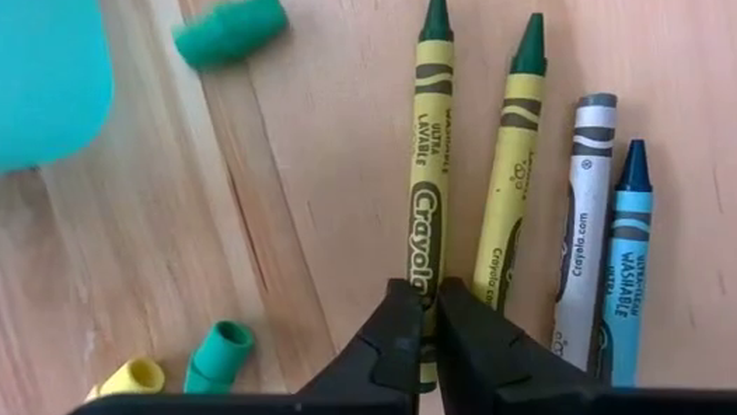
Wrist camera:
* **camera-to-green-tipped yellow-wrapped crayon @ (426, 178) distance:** 10 cm
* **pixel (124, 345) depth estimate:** 11 cm
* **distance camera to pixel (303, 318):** 11 cm
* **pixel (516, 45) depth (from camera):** 10 cm
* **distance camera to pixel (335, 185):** 11 cm
